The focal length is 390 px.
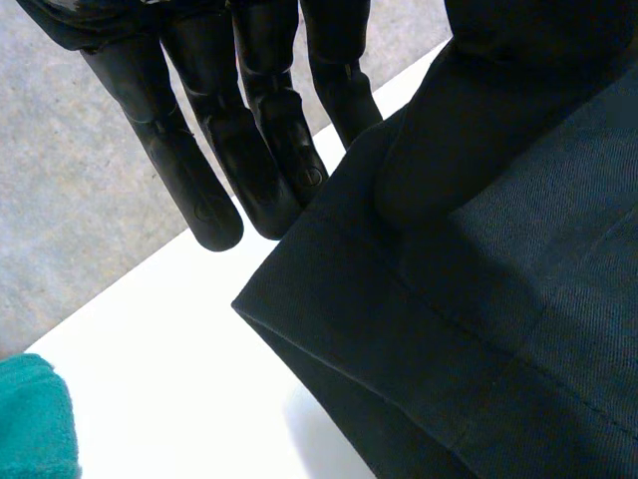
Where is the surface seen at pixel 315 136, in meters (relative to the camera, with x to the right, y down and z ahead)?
(-0.008, -0.189, 0.696)

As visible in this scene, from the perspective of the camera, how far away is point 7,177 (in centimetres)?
54.0

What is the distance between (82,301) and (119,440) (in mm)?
401

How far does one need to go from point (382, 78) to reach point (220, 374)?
0.624 meters

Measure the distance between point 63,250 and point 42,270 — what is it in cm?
4.2

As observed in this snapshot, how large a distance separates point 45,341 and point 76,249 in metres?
0.144

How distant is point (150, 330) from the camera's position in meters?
0.422

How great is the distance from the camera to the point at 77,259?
605 mm

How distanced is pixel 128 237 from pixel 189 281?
0.721ft

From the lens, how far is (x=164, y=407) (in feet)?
0.992

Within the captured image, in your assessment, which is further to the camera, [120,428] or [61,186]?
[61,186]

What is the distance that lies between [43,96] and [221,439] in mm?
534

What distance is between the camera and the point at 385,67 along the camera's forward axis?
727mm

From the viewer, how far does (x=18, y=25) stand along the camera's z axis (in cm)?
50.0

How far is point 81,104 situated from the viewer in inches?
21.67

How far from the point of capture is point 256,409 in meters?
0.258

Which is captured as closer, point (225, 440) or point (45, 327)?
point (225, 440)

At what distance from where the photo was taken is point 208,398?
0.287 metres

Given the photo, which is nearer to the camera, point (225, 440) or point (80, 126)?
point (225, 440)

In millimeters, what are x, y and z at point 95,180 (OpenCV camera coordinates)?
(-338, -94, 584)

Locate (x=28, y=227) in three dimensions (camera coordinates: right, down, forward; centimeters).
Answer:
(-42.6, -2.3, 56.6)

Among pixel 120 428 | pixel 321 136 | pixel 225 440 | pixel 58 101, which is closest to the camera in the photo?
pixel 225 440

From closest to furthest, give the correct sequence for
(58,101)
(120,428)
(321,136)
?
(120,428) < (58,101) < (321,136)
